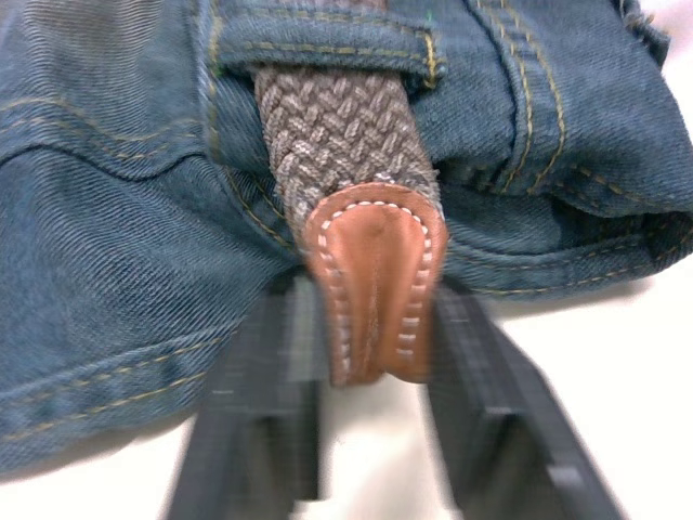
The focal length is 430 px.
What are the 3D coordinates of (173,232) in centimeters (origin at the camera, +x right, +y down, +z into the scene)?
(-4.2, -0.7, 10.3)

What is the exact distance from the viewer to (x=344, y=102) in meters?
0.092

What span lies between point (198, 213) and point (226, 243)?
0.033 ft

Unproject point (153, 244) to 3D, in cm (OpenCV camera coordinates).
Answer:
(-4.5, -0.4, 10.0)

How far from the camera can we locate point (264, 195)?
3.93 inches

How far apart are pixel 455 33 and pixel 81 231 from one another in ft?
0.322

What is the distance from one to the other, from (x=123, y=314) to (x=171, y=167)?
38 millimetres

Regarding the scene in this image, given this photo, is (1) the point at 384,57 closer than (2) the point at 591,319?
Yes

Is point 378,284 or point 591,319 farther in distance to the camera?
point 591,319

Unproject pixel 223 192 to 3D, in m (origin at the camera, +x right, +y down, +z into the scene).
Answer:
(-0.029, -0.016, 0.102)

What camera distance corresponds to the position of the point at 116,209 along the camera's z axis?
0.101m

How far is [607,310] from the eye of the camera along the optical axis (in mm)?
138

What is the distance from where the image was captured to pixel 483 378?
0.065 metres

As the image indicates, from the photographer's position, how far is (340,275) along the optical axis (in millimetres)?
80

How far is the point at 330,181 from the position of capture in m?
0.086

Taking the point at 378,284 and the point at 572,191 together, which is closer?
the point at 378,284

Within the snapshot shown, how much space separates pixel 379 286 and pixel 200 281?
4.3 cm

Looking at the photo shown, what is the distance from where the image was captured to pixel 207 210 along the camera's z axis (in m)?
0.105

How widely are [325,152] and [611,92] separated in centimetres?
7.7

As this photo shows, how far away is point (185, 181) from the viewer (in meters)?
0.105

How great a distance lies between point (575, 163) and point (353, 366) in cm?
7.7
